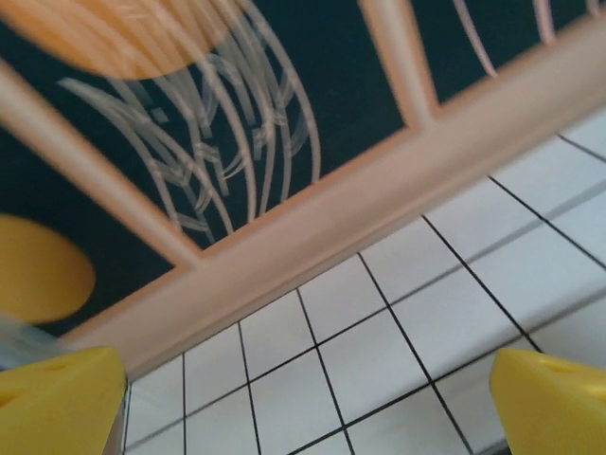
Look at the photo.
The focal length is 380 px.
Operator: Determine the additional camera distance of pixel (386, 209) over pixel (514, 383).
Robot: Approx. 0.438 metres.
Operator: How far away does pixel (477, 45) sit from the point where this was shot?
Robot: Approx. 0.414 metres.
Operator: Can you tell how far pixel (443, 153) is from the camera?
Robot: Approx. 0.489 metres.
Operator: Distance of pixel (208, 54) from the lens?
Robot: Approx. 0.358 metres.
Operator: Does pixel (32, 341) fall at a range of less than 0.89 metres from the camera? (yes/no)
Robot: Yes.
Operator: Taking 1.2 metres as the threshold, is pixel (381, 259) beyond it from the camera? (yes/no)
Robot: No.
